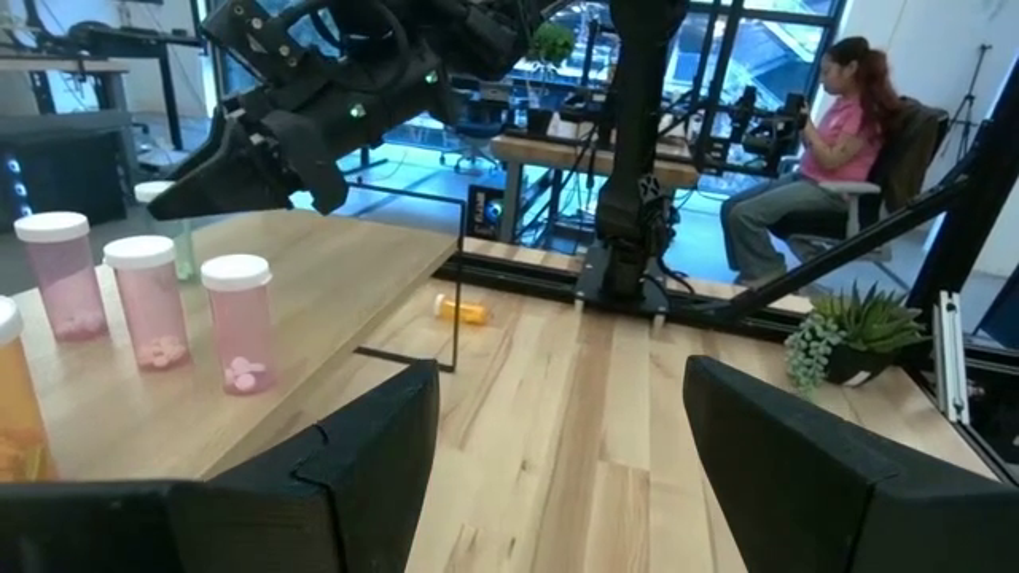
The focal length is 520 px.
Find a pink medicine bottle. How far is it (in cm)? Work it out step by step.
Location: (234, 272)
Edge pixels: (232, 254), (259, 390)
Apparent span = √((259 - 232)² + (390 - 254)²) = 139 px
True span ≈ 6.5 cm
Distance = focal length × true span / apparent span = 520 × 6.5 / 139 = 24.3 cm
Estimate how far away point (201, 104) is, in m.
3.669
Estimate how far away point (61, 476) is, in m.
0.186
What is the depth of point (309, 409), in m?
0.455
